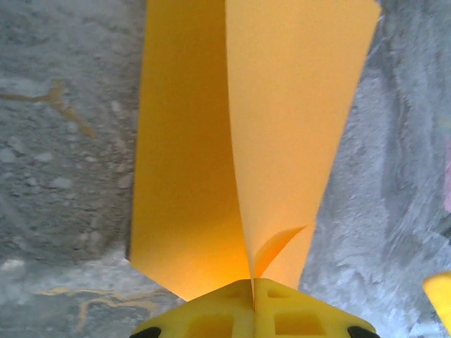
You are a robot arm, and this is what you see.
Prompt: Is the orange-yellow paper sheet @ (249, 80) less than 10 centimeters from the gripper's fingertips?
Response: Yes

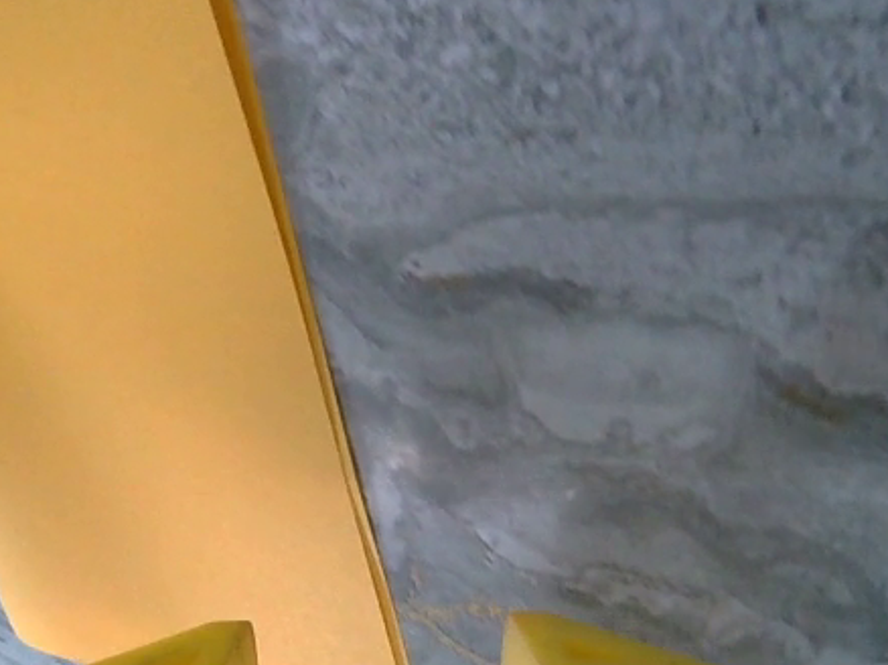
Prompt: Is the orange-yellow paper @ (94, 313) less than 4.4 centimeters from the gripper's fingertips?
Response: No

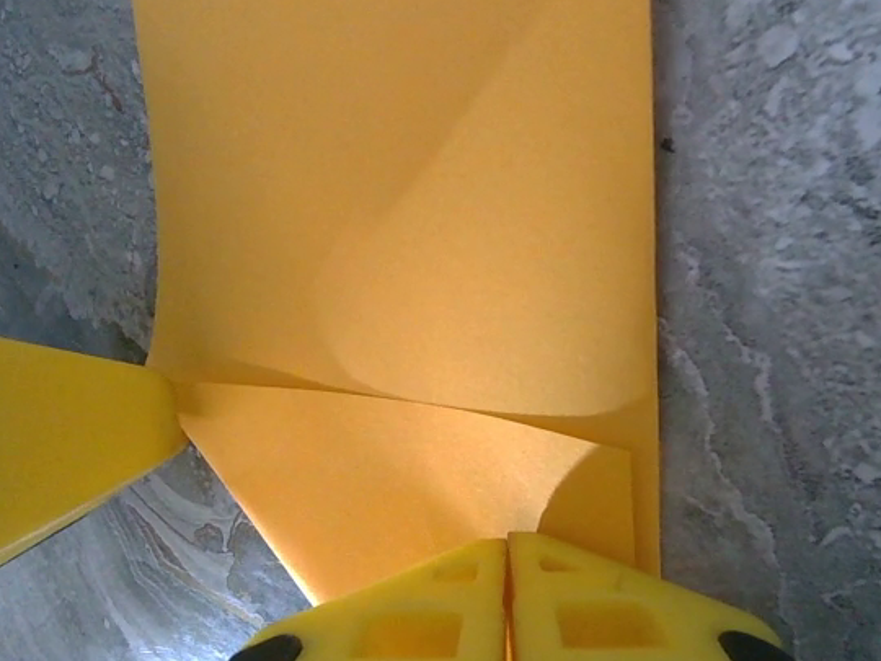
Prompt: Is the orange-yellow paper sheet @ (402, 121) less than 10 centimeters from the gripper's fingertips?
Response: Yes

